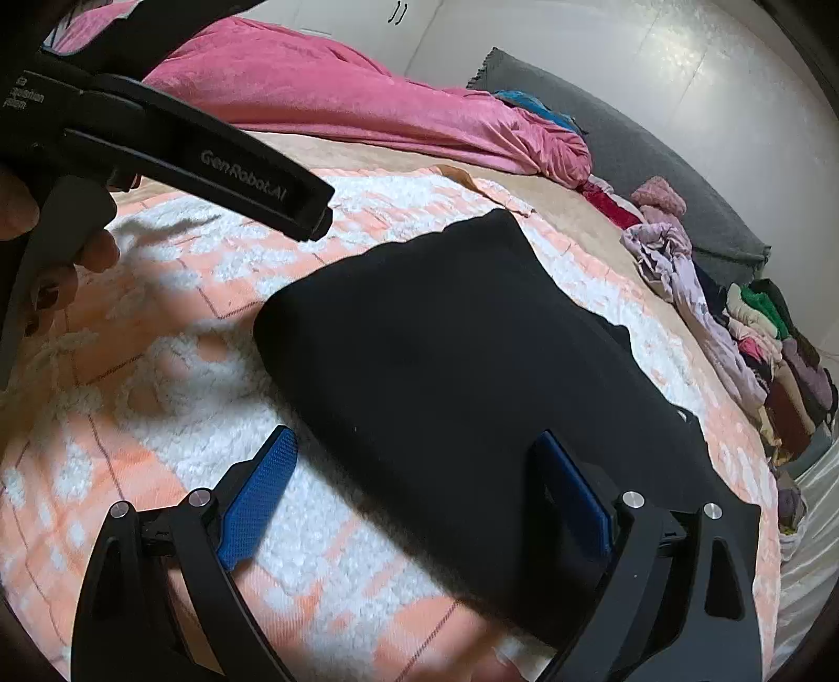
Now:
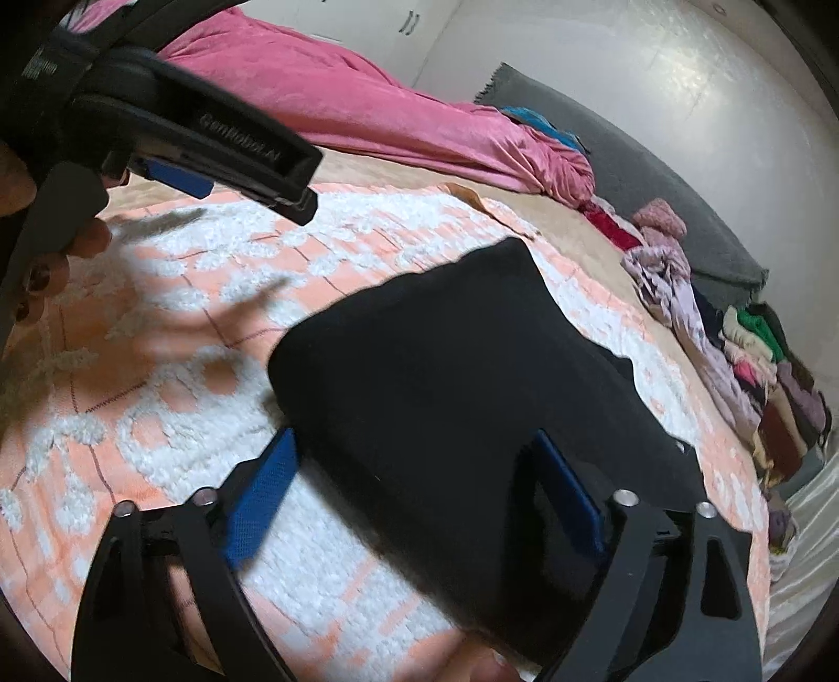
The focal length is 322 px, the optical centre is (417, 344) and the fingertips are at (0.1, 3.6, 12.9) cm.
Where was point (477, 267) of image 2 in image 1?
[464, 238]
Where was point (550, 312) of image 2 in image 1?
[544, 283]
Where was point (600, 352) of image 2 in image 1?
[597, 322]
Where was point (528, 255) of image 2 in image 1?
[516, 226]
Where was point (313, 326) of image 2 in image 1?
[296, 294]
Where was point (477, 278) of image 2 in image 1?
[466, 247]
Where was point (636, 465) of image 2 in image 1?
[640, 442]
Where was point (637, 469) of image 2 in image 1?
[641, 447]
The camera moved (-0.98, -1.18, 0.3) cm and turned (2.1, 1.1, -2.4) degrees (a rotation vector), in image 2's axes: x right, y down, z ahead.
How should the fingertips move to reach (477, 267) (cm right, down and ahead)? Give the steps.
Same point in image 1: (464, 238)
Lens distortion: small
Without the rotation = (464, 238) rotated by (-2.1, -1.1, 2.4) degrees = (461, 253)
Disparity in x = 461 - 477 = -16 px
Pixels from centre = 461 - 417 = 44 px
Depth = (focal length · move right - pixels from centre · move ahead) / disparity = (322 · (-0.98) - 44 · 0.3) / (-16) = (-315.56 - 13.2) / (-16) = -328.76 / (-16) = 20.5 cm
Right of the camera ≈ 4.0 cm
Down from the camera ≈ -5.1 cm
Offset = (right, down, depth) - fingertips = (4.0, -5.1, 20.5) - (0.1, 3.6, 12.9) = (3.9, -8.7, 7.6) cm
Between the fingers? no
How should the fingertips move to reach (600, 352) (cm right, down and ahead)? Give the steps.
Same point in image 1: (597, 322)
Lens distortion: too large to triangulate
Depth by eye ≈ 23.2 cm
Right of the camera ≈ 15.0 cm
Down from the camera ≈ 0.6 cm
Offset = (right, down, depth) - fingertips = (15.0, 0.6, 23.2) - (0.1, 3.6, 12.9) = (14.9, -3.0, 10.3) cm
Between the fingers? no
